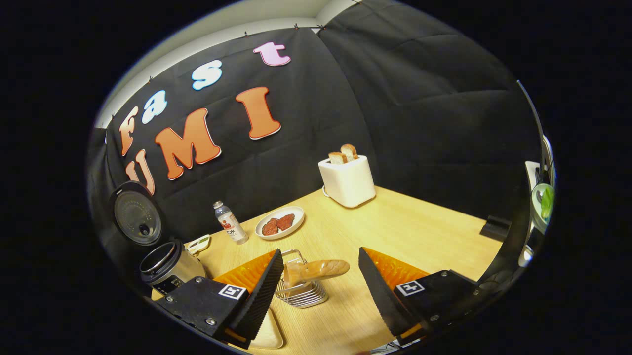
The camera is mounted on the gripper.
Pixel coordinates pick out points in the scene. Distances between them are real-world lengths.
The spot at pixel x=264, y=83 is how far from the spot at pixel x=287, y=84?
roughly 128 millimetres
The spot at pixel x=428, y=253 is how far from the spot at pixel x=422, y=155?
roughly 580 millimetres
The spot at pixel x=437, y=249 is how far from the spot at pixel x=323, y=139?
roughly 767 millimetres
